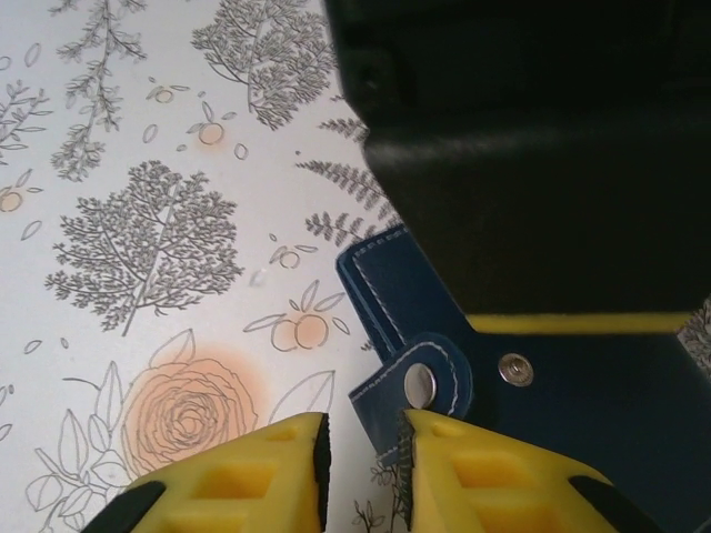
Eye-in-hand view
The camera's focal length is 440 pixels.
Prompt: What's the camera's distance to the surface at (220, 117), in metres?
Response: roughly 0.159 m

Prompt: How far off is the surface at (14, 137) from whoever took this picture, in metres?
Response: roughly 0.157 m

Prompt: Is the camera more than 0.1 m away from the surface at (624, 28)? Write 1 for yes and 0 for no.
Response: 0

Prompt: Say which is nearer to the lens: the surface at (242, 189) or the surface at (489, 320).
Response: the surface at (489, 320)

